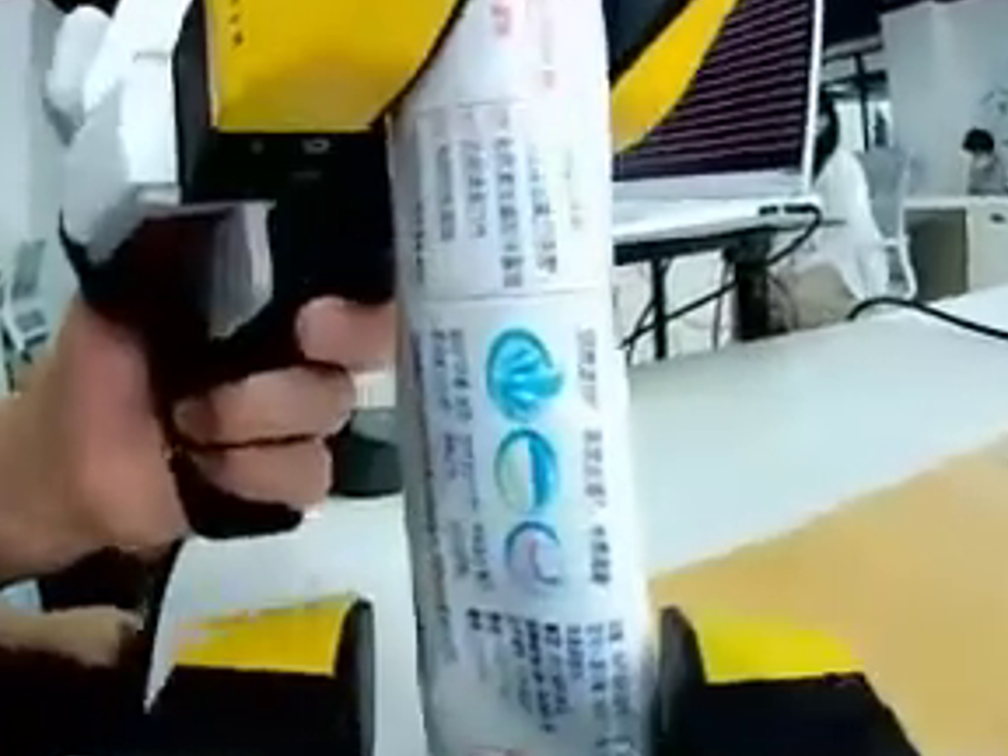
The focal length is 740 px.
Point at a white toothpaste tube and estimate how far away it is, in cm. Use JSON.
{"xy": [537, 656], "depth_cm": 9.0}
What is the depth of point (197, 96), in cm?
9.9
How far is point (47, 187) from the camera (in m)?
3.441
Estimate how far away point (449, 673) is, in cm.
9.4
